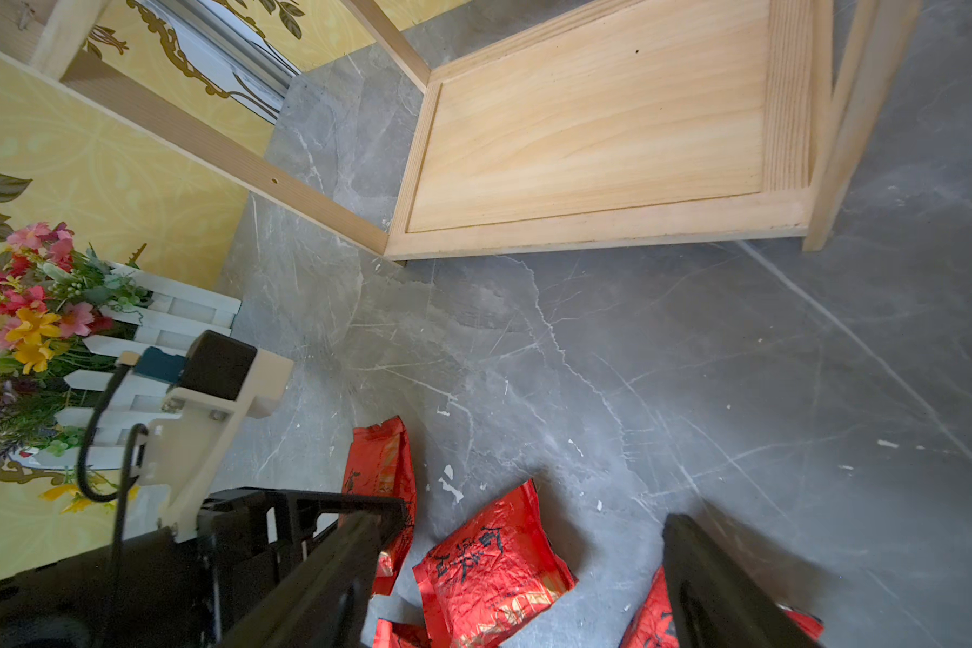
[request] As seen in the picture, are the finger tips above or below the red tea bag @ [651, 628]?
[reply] above
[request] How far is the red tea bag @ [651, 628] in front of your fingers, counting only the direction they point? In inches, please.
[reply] 1.0 inches
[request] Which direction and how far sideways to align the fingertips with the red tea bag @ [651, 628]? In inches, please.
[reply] 2.3 inches right
